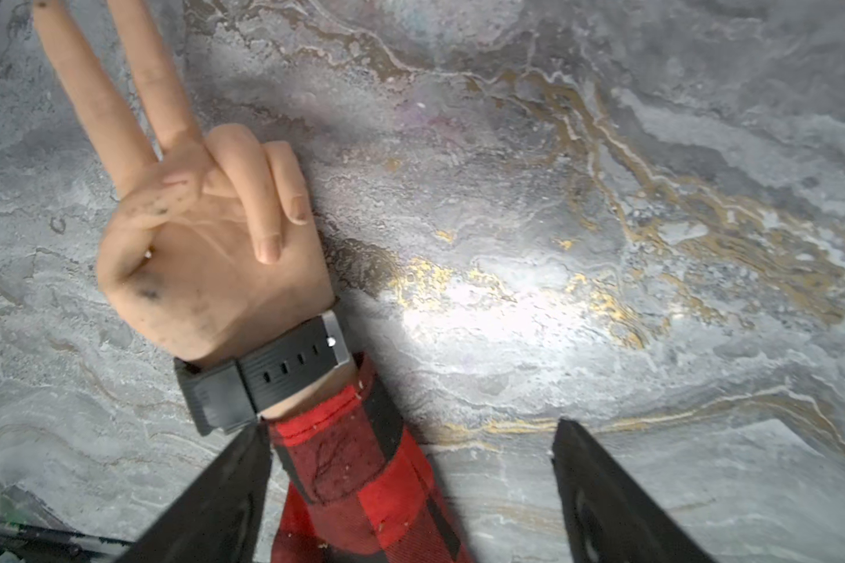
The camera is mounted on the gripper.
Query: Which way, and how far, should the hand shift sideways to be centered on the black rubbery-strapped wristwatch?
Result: Close to 6.4 cm to the left.
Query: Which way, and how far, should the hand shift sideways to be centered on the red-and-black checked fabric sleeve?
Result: Close to 2.7 cm to the left.
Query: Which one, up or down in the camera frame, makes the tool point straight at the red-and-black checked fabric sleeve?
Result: Down in the wrist-cam view.
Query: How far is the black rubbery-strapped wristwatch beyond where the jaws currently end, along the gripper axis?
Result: I'd say 5.3 cm.
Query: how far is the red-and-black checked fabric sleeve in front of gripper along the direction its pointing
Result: About 4.8 cm along the axis.
